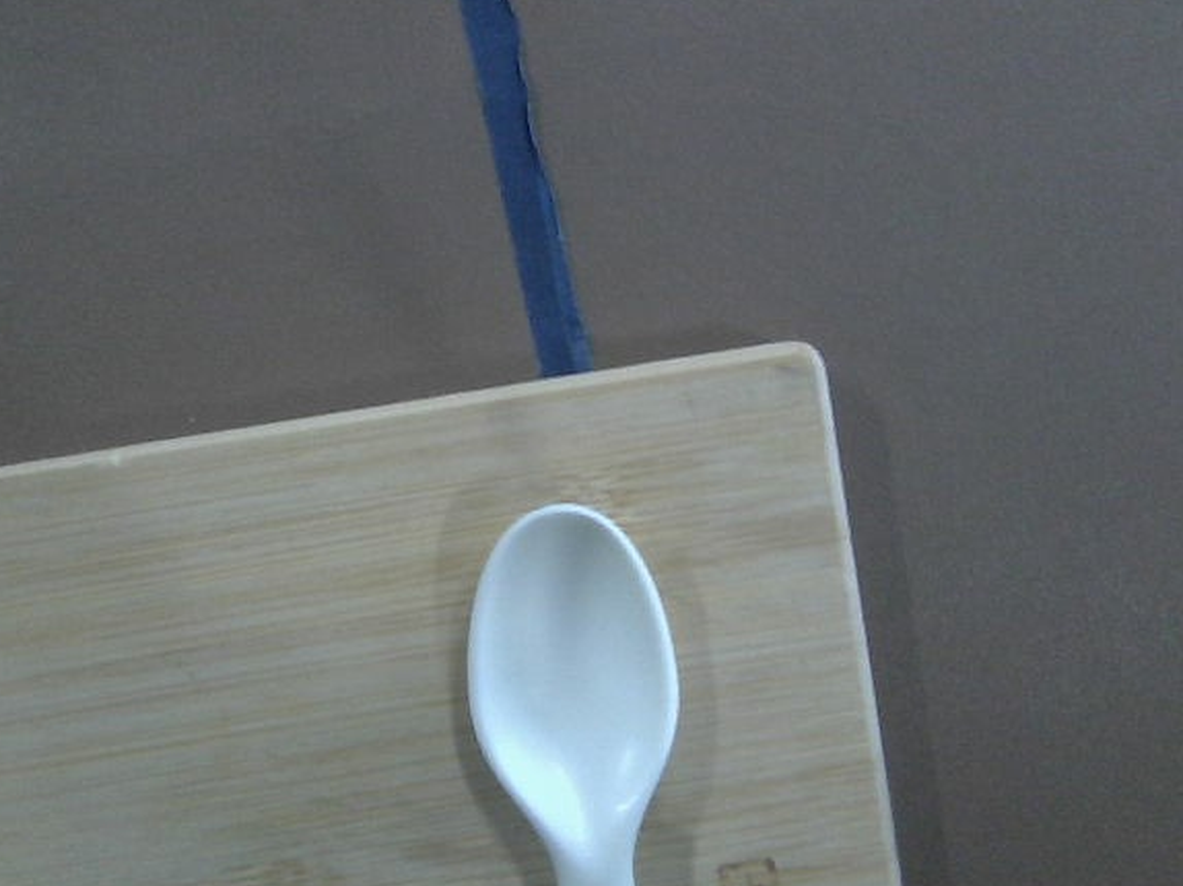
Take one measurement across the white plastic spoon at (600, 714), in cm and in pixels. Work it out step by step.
Real size: about 3.3 cm
Opposite edges: (470, 714), (679, 714)
Size in pixels = 679 - 470 = 209 px
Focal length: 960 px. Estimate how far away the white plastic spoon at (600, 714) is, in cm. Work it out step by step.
Distance from the camera = focal length * real size / size in pixels = 960 * 3.3 / 209 = 15.2 cm
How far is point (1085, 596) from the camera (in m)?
0.178
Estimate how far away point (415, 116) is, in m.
0.175
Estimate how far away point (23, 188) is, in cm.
17.4
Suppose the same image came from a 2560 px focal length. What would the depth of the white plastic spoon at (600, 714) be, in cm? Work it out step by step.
Distance from the camera = focal length * real size / size in pixels = 2560 * 3.3 / 209 = 40.4 cm
